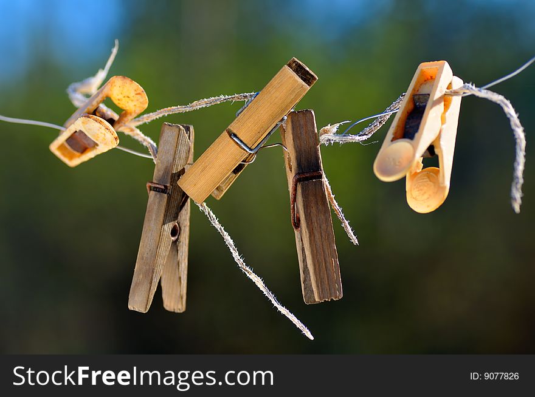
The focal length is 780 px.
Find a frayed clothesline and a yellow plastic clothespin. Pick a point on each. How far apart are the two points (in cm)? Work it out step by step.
Frayed clothesline: at (250, 272), depth ≈ 31.5 cm
Yellow plastic clothespin: at (423, 137), depth ≈ 26.0 cm
Difference across the image ≈ 7.8 cm
Depth difference = 31.5 − 26.0 = 5.5 cm
Distance = √(difference across the image² + depth difference²) = √(7.8² + 5.5²) = 9.5 cm
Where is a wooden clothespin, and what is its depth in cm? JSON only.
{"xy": [310, 210], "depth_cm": 28.2}
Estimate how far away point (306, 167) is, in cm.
28.5
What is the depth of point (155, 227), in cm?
30.5
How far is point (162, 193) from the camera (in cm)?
30.6
